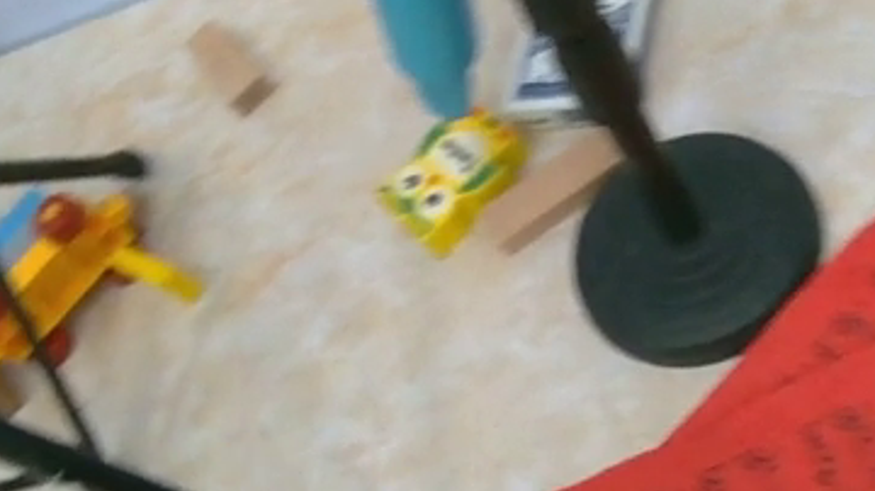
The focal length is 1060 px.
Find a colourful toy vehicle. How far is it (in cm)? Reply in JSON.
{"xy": [463, 168], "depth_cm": 51.1}
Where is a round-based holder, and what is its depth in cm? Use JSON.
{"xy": [684, 297], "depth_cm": 43.7}
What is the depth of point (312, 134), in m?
0.589
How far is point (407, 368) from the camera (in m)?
0.500
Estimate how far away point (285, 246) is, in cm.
56.2
